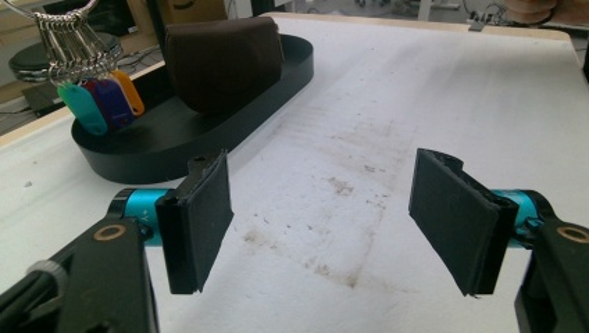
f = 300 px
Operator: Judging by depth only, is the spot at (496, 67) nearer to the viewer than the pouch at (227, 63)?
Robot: no
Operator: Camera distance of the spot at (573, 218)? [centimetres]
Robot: 19.0 centimetres
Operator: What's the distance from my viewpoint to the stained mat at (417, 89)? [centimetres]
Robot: 33.5 centimetres
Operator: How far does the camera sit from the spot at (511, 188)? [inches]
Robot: 8.4 inches
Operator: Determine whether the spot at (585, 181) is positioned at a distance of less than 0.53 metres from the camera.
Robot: yes
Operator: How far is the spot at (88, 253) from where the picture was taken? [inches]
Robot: 2.3 inches
